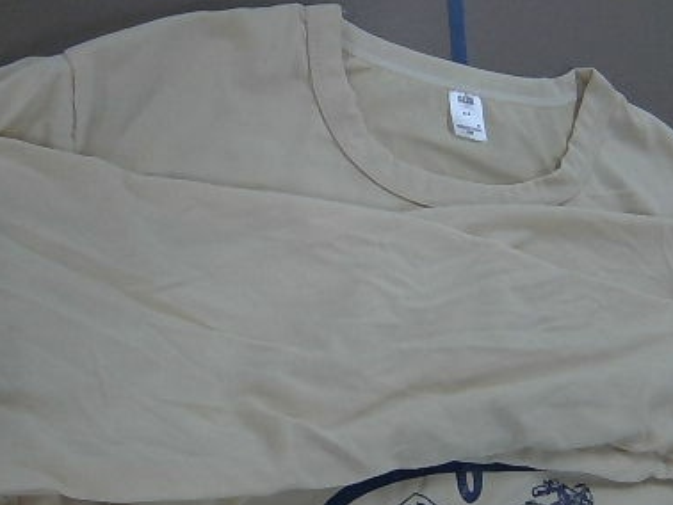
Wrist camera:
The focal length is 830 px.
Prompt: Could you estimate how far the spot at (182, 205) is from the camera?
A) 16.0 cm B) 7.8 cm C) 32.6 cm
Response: C

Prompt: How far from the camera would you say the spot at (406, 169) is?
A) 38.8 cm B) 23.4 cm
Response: A

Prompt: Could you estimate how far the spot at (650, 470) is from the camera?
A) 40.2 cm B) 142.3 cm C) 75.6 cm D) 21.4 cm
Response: A

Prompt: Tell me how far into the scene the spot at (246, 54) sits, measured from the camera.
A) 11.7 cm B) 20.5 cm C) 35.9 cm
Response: C

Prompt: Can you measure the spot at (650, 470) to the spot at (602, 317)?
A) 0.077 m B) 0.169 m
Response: A

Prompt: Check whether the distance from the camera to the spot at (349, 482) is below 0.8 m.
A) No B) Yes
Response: B

